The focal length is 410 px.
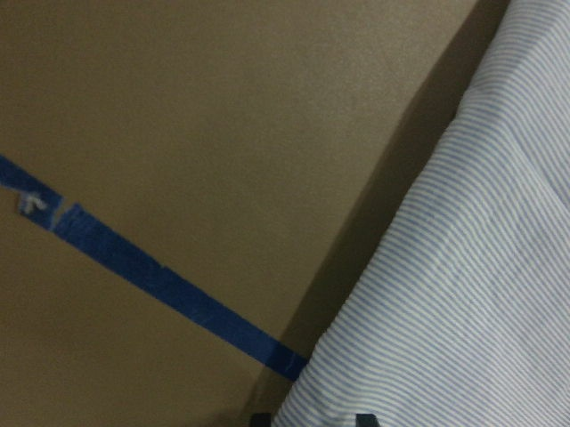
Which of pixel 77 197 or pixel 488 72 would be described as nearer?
pixel 77 197

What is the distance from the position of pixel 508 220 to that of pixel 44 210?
16.4 centimetres

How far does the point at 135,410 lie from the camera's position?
132 millimetres

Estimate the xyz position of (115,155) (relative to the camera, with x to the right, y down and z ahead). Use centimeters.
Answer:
(-4.8, -1.7, 11.7)

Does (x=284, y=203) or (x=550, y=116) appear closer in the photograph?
(x=284, y=203)

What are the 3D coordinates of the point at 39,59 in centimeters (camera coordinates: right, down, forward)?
(-6.2, -4.0, 10.5)

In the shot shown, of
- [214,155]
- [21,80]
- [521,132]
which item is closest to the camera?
[21,80]

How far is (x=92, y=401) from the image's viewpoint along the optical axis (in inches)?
4.95

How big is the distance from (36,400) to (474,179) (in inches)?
6.33

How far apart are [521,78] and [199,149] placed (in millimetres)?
125

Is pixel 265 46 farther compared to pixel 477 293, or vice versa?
pixel 477 293

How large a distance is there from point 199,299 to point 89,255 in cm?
3.7

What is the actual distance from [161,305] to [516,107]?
5.79 inches

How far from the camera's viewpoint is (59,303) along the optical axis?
11.7 centimetres

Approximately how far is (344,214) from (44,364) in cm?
10.8

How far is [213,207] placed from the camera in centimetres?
13.2

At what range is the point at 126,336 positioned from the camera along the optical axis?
127mm

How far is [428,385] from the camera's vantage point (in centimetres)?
16.7

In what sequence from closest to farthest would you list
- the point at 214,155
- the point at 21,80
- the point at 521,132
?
the point at 21,80 → the point at 214,155 → the point at 521,132

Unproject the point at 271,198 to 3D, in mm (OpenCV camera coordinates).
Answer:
(-5, -6, 141)

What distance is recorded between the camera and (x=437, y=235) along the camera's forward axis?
0.152 meters

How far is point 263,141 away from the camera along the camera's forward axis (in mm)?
136

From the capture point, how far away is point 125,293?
0.408ft
